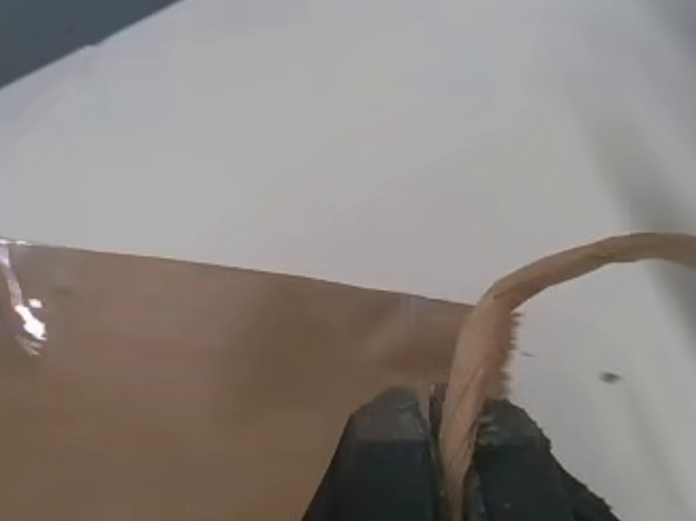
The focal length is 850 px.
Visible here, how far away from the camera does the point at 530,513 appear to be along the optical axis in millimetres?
67

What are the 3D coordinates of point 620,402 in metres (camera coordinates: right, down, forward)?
(0.064, 0.033, 0.195)

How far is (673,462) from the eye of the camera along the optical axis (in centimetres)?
17.7

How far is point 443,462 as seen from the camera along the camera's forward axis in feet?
0.245

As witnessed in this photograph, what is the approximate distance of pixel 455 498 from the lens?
0.233 feet

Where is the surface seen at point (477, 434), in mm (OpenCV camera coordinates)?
(12, 16, 76)

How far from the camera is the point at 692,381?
0.626 feet

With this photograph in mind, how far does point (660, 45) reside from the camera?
293 mm

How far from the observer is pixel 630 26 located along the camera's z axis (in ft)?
1.014

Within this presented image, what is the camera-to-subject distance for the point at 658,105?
0.887 feet

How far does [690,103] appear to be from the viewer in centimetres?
26.4

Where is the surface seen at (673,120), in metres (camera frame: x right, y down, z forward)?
(0.100, -0.043, 0.262)
